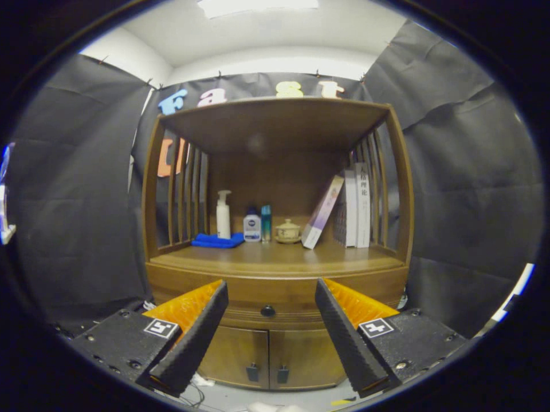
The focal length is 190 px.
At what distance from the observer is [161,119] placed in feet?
1.18

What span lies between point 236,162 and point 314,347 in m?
0.71

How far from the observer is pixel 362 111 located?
0.35m

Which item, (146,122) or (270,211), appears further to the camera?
(146,122)

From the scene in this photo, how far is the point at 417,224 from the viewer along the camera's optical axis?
2.602ft

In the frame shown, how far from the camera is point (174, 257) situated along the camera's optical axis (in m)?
0.39

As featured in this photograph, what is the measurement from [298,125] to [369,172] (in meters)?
0.25

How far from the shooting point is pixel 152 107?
106.7cm

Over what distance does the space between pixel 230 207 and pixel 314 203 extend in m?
0.31

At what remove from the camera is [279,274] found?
0.31m

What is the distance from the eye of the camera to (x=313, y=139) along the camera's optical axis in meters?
0.55

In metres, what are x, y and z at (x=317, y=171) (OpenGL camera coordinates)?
(0.158, 0.146, -0.674)

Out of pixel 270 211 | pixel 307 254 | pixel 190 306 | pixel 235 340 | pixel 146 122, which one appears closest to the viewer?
pixel 190 306

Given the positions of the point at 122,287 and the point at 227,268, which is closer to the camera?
the point at 227,268

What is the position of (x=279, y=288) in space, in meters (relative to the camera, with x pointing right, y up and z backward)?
(0.009, -0.164, -0.295)

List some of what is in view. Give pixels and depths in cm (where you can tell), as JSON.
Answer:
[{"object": "wooden cabinet", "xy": [275, 228]}, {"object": "small dark round knob", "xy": [267, 311], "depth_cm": 28.6}]

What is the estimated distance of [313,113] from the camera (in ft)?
1.27

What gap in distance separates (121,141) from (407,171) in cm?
147.9
